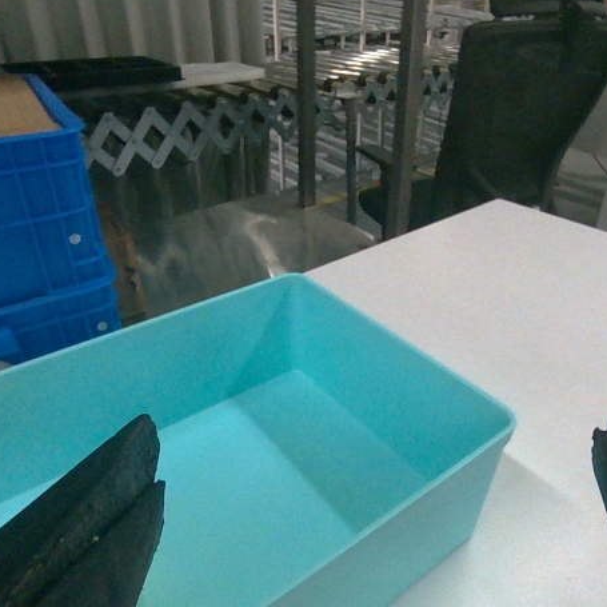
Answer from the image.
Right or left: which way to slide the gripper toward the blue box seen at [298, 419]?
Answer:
Going by the photo, left.
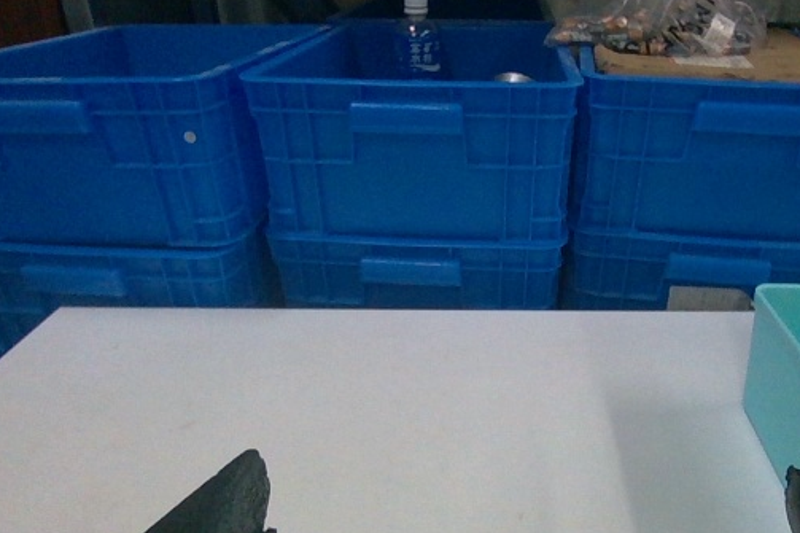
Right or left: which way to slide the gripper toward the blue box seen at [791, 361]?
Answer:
Going by the photo, right.
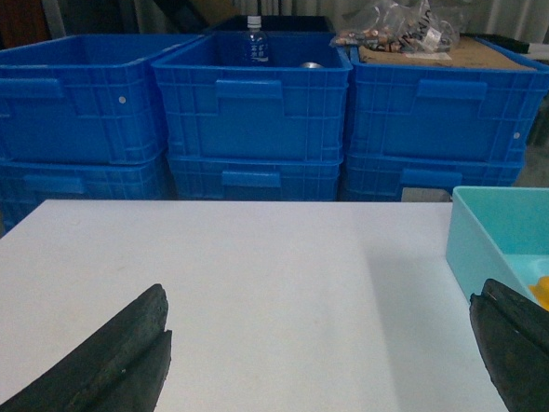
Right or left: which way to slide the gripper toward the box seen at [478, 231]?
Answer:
Going by the photo, right.
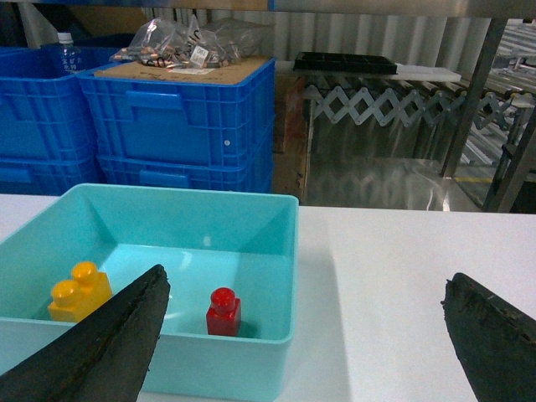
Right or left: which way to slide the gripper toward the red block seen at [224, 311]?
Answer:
Going by the photo, left.
